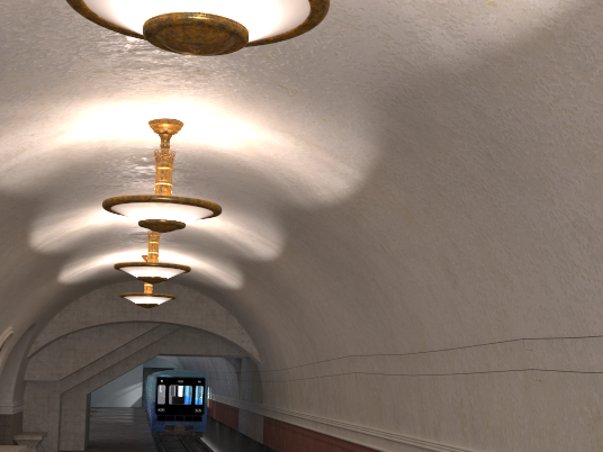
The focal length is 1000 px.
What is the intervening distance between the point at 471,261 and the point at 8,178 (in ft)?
14.1

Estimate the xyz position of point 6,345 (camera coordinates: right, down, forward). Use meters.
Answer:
(-5.21, 2.12, 17.66)

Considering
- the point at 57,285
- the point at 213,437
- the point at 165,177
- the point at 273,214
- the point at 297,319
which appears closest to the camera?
the point at 165,177

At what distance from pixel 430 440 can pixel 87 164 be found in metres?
4.46

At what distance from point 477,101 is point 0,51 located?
2.88 m

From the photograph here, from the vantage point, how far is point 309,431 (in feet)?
56.7

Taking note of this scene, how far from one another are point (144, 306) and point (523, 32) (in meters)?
13.7

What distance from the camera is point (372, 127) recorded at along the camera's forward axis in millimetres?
7232

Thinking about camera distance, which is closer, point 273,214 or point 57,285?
point 273,214

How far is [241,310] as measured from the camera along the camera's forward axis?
21.0m

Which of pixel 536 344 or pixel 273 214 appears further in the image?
pixel 273 214

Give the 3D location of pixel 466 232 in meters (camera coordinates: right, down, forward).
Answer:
(1.25, 0.05, 7.53)

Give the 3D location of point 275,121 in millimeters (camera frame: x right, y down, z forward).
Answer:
(-212, -837, 8118)

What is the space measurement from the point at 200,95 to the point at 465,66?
2782 millimetres

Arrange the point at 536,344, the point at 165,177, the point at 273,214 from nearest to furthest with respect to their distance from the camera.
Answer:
the point at 536,344
the point at 165,177
the point at 273,214

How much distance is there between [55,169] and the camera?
969 centimetres

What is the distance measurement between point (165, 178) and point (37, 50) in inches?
92.1

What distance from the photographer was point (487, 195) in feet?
22.2

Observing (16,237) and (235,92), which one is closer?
(235,92)

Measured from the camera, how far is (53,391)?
23591 mm

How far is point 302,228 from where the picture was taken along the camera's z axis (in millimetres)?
11352

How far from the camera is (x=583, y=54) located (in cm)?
471

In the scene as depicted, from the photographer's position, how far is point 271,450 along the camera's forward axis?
22.7 metres
